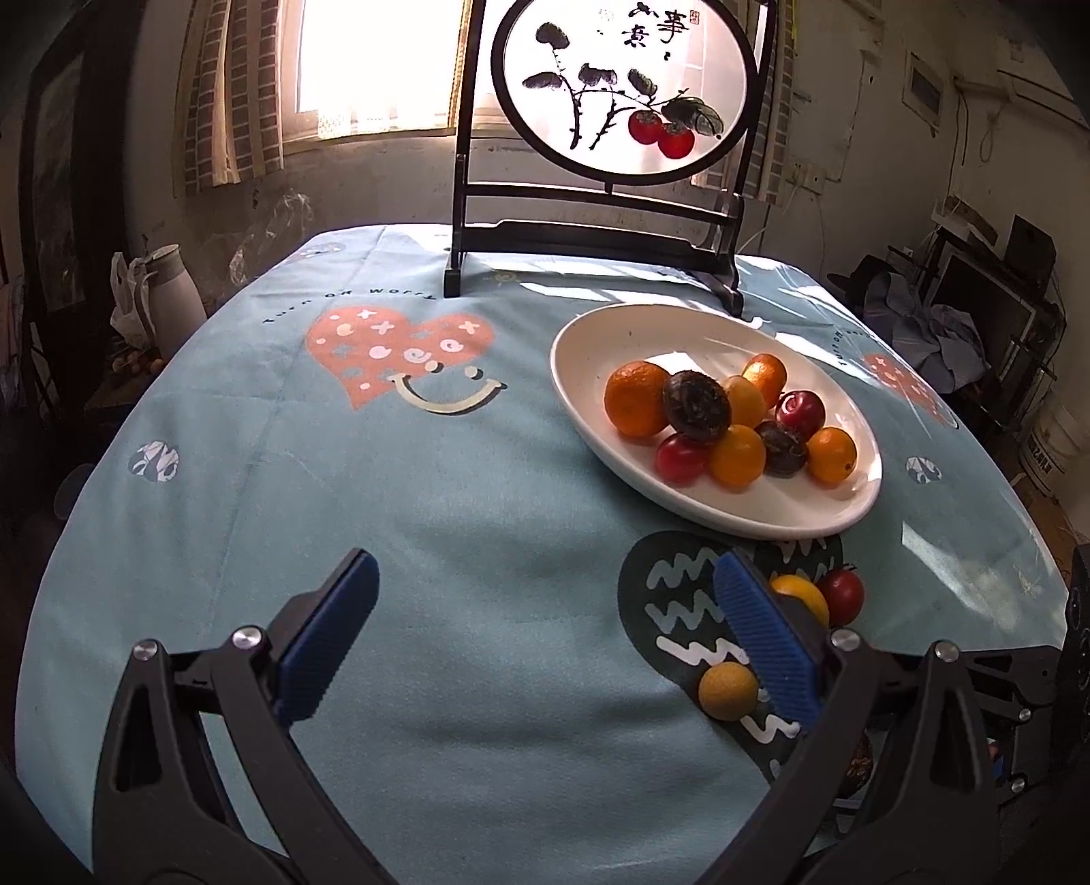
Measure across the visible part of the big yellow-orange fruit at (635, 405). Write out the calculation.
Real span ~ 4.5 cm
Edge pixels: (634, 438), (637, 361)
Span in pixels = sqrt((637 - 634)**2 + (438 - 361)**2) = 77 px
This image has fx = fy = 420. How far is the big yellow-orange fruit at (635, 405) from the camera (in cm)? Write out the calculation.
Distance from the camera = focal length * real span / span in pixels = 420 * 4.5 / 77 = 24.5 cm
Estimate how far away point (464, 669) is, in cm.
14.9
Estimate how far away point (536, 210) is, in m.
0.97
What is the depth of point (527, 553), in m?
0.19
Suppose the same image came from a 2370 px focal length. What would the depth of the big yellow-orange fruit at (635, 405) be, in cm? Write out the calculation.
Distance from the camera = focal length * real span / span in pixels = 2370 * 4.5 / 77 = 138.5 cm
